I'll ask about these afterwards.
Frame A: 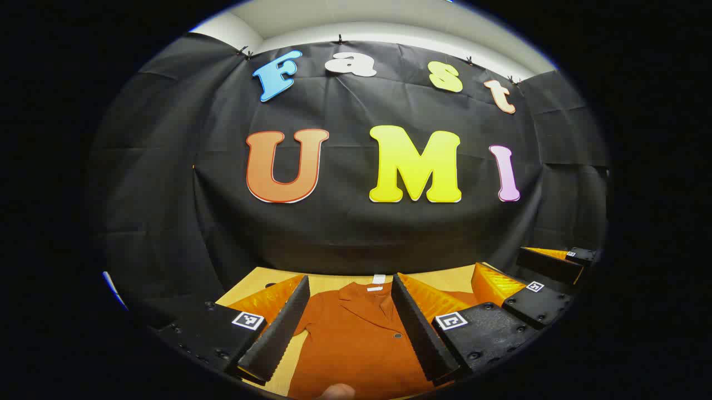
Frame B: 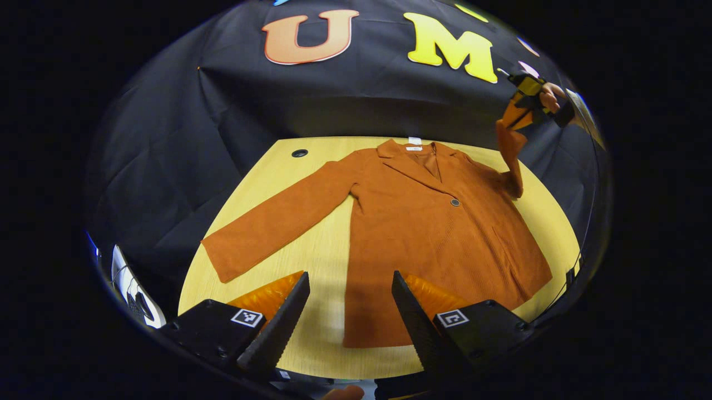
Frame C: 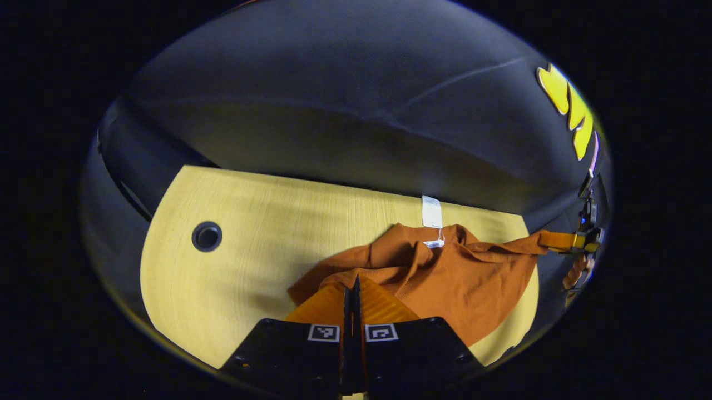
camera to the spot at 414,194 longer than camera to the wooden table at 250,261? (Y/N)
Y
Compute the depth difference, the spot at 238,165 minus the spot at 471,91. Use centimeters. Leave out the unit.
13.9
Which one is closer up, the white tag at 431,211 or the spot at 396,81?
spot at 396,81
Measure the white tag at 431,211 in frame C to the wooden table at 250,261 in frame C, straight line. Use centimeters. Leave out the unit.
33.6
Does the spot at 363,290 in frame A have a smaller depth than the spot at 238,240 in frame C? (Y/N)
N
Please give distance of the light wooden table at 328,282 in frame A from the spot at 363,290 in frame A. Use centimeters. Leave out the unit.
13.5
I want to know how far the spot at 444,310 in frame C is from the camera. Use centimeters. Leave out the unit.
21.5
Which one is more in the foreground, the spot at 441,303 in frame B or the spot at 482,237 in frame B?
spot at 441,303 in frame B
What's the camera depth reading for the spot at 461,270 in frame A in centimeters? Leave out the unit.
61.3
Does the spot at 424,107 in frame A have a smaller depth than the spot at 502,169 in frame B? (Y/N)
N
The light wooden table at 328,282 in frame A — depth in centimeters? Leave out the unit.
57.8
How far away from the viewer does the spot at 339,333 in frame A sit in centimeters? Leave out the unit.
32.5
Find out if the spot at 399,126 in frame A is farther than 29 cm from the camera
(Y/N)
Y
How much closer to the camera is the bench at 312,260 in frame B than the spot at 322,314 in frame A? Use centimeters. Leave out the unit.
13.3
